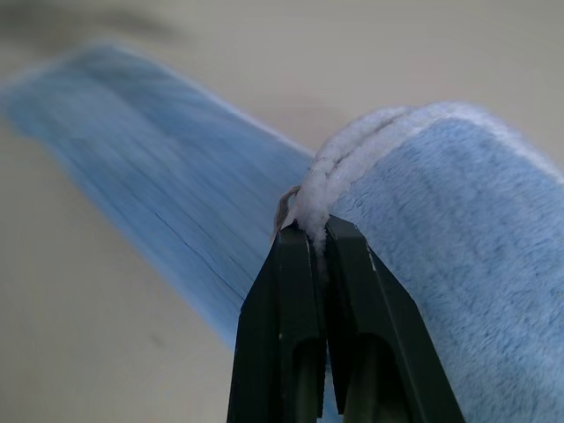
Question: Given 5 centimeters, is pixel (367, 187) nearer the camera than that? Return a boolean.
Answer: False

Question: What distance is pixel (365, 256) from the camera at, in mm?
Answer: 71 millimeters from the camera.

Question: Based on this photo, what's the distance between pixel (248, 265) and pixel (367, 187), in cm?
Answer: ~8.5 centimeters

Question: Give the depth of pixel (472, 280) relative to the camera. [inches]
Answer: 3.9 inches or so.

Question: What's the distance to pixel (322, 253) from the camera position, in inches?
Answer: I'd estimate 3.2 inches.

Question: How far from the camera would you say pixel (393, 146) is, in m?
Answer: 0.107 meters.

